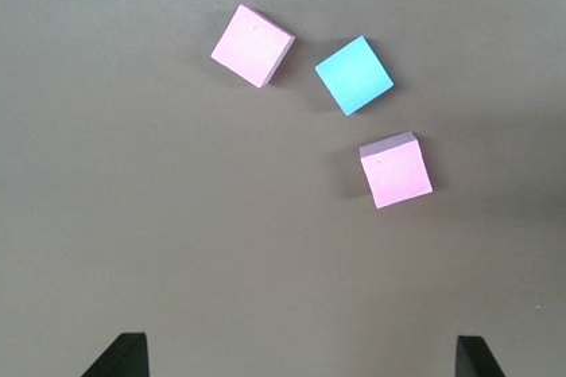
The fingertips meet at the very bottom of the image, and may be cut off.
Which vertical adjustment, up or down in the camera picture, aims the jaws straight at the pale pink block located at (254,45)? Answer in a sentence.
Per the wrist feed, pointing the jaws at the pale pink block located at (254,45) needs a move up.
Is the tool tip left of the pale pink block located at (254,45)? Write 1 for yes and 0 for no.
0
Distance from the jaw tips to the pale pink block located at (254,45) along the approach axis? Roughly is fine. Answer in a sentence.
Along the tool axis, the pale pink block located at (254,45) sits beyond the tool tip by 385 millimetres.
